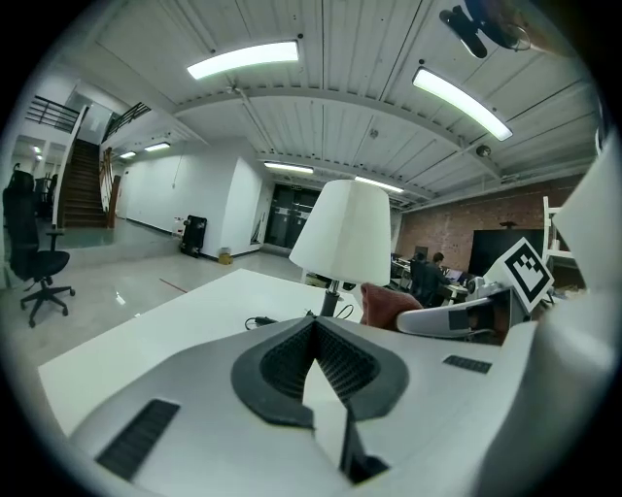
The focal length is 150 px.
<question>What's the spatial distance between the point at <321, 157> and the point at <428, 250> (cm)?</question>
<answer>354.2 centimeters or so.</answer>
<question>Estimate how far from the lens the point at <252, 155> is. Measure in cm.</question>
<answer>About 317.4 centimeters.</answer>
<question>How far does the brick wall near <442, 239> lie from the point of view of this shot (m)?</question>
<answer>Estimated at 2.732 meters.</answer>
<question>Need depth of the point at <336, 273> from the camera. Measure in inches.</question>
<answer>8.6 inches or so.</answer>
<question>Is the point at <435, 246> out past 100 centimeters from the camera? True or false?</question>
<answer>True.</answer>
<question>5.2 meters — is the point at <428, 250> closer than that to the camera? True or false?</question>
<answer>True.</answer>
